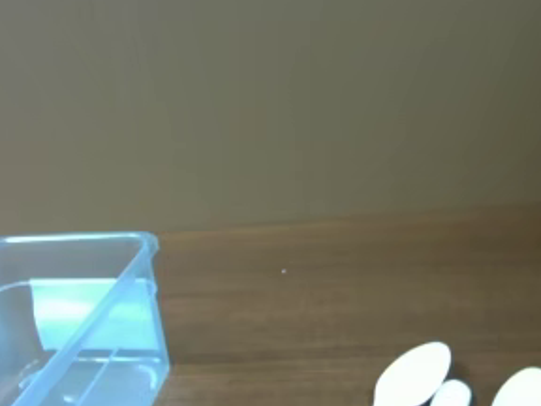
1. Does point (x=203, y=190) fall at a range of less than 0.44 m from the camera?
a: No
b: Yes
a
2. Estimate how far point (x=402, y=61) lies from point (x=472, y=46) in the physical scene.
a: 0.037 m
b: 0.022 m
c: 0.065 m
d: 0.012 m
c
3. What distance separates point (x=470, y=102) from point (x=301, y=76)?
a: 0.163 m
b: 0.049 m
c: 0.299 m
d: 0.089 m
a
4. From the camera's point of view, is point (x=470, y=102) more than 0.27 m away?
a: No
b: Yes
b
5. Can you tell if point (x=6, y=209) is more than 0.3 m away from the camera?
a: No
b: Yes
b
